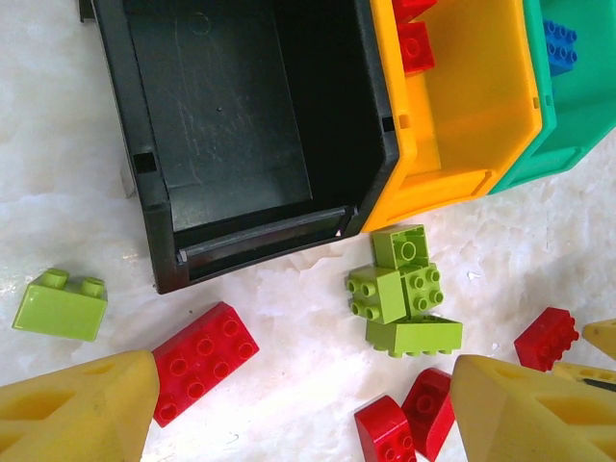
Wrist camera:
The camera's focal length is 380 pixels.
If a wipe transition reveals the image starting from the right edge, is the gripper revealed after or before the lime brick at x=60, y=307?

before

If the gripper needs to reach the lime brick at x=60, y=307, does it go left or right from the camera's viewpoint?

left

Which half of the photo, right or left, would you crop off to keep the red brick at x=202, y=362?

right

